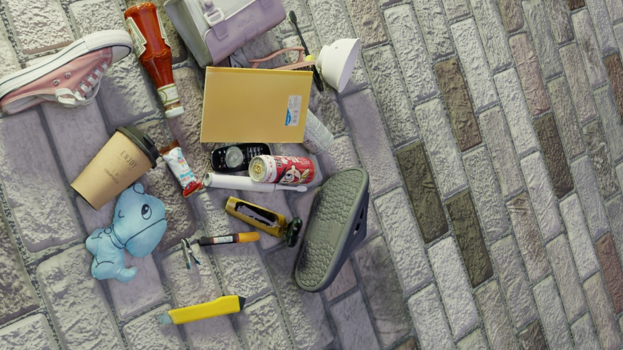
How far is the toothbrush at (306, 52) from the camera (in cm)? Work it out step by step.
Opposite edges: (290, 10), (322, 92)
Physical span parallel to the image plane ≈ 18.3 cm
Apparent span = √((322 − 290)² + (92 − 10)²) = 88 px
Focal length ≈ 570 px
Depth = focal length × physical span / apparent span = 570 × 18.3 / 88 = 118.5 cm
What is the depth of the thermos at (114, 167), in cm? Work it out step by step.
Opposite edges: (147, 135), (87, 203)
Physical span parallel to the image plane ≈ 15.0 cm
Apparent span = √((147 − 87)² + (203 − 135)²) = 91 px
Depth = focal length × physical span / apparent span = 570 × 15.0 / 91 = 94.0 cm
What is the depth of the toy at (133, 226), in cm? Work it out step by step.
Opposite edges: (158, 198), (96, 279)
Physical span parallel to the image plane ≈ 17.3 cm
Apparent span = √((158 − 96)² + (279 − 198)²) = 102 px
Depth = focal length × physical span / apparent span = 570 × 17.3 / 102 = 96.7 cm
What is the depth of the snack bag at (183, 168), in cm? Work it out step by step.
Opposite edges: (167, 145), (194, 192)
Physical span parallel to the image plane ≈ 9.7 cm
Apparent span = √((194 − 167)² + (192 − 145)²) = 54 px
Depth = focal length × physical span / apparent span = 570 × 9.7 / 54 = 102.4 cm
